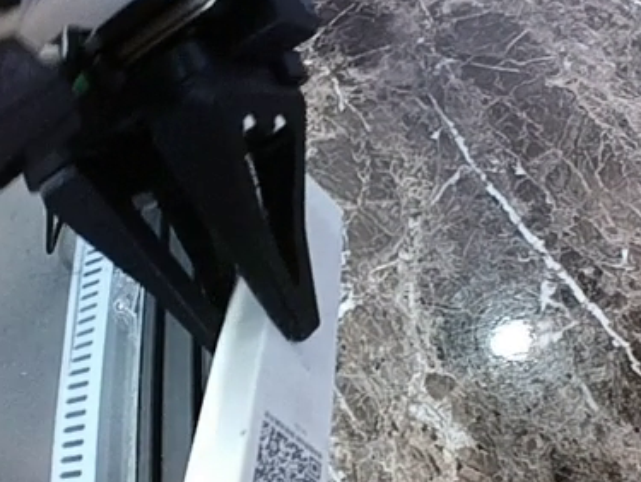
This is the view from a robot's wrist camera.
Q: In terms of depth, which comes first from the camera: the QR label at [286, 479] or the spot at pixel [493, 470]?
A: QR label at [286, 479]
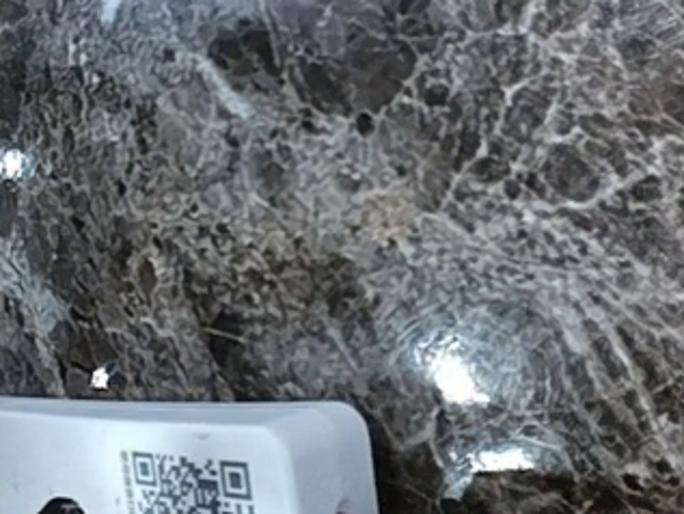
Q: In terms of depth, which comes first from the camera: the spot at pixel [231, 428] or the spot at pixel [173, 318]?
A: spot at pixel [231, 428]
